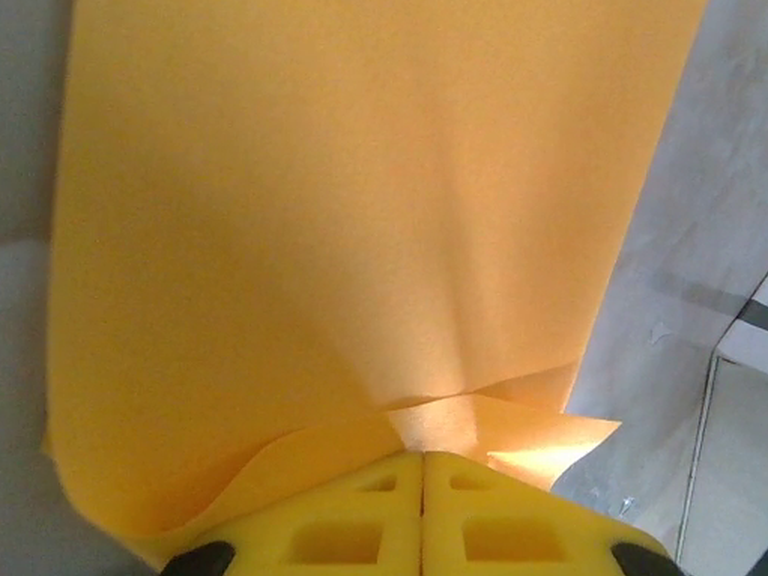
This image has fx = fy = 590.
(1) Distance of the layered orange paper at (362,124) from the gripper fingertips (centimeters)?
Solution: The gap is 5.8 centimeters.
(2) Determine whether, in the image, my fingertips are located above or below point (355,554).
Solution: In the image, the fingertips are above point (355,554).
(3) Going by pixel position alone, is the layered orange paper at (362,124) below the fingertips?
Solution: No.
